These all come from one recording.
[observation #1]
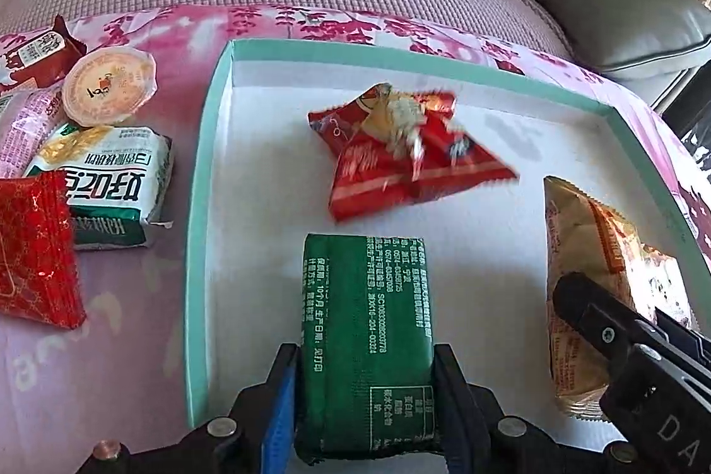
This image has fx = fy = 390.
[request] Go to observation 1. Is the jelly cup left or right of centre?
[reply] left
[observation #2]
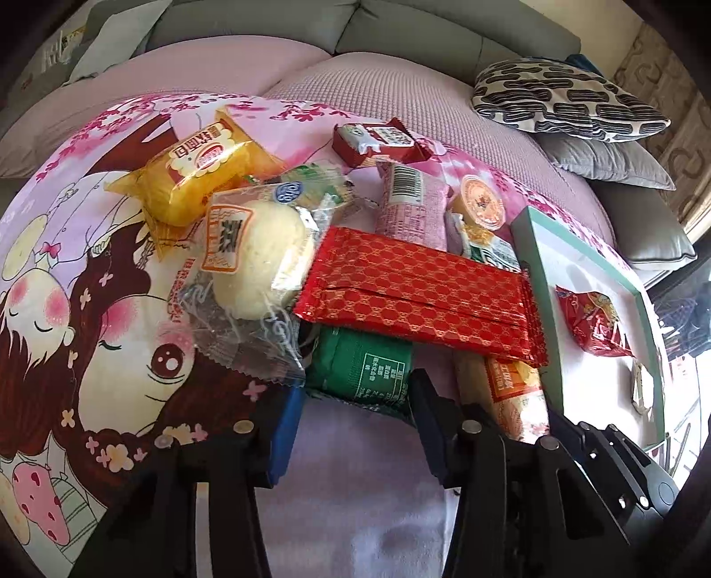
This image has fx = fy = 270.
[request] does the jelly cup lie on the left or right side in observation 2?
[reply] right
